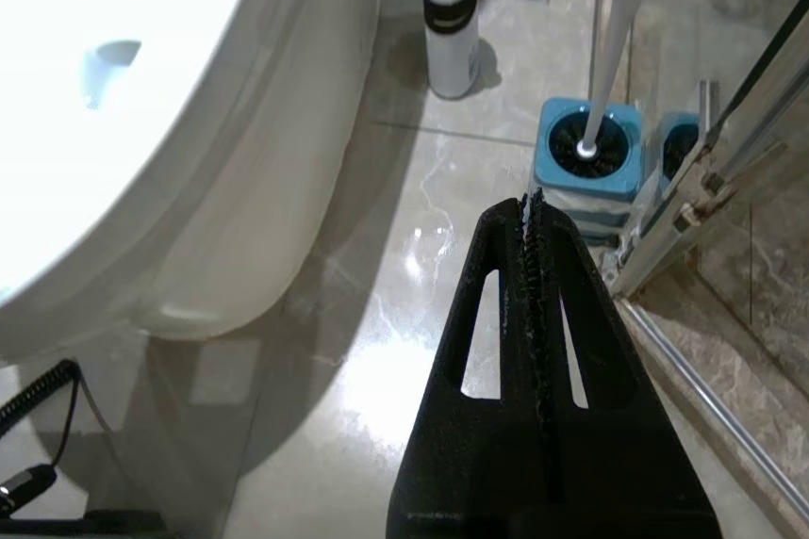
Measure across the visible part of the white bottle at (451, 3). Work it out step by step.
Actual size ~ 6.2 cm
Opposite edges: (422, 5), (477, 3)
Apparent size = sqrt((477 - 422)**2 + (5 - 3)**2) = 55 px
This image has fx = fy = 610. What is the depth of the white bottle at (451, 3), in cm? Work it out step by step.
Depth = focal length * actual size / apparent size = 610 * 6.2 / 55 = 68.8 cm
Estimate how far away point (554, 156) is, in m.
0.599
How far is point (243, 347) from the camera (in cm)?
70.7
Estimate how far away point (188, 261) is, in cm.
50.9
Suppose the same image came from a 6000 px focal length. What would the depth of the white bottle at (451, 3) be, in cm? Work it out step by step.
Depth = focal length * actual size / apparent size = 6000 * 6.2 / 55 = 676.4 cm
